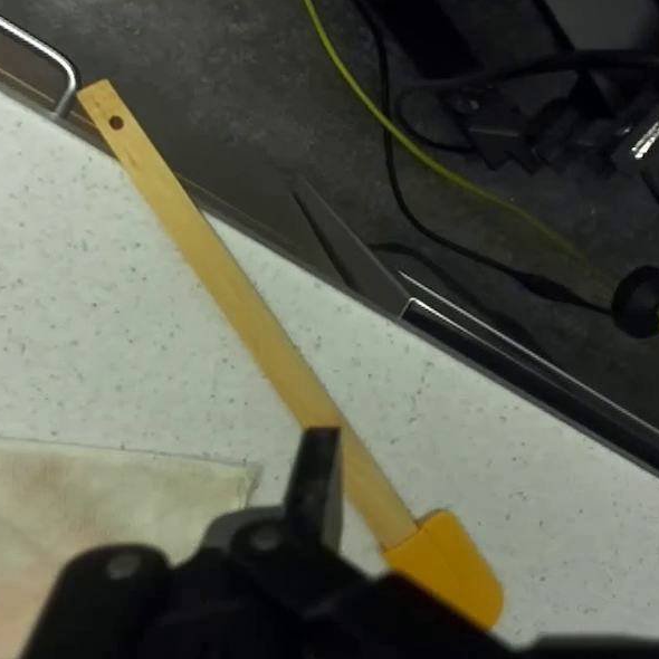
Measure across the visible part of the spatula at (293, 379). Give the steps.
Actual size ≈ 26.3 cm
Edge pixels: (103, 142), (490, 626)
Size in pixels = √((490 - 103)² + (626 - 142)²) = 620 px
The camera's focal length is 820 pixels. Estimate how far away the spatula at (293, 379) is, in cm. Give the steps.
Distance from the camera = focal length · actual size / size in pixels = 820 · 26.3 / 620 = 34.8 cm
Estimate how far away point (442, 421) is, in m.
0.353
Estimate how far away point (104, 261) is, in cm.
30.8
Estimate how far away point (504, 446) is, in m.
0.361
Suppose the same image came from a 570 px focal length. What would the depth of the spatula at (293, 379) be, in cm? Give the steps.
Distance from the camera = focal length · actual size / size in pixels = 570 · 26.3 / 620 = 24.2 cm
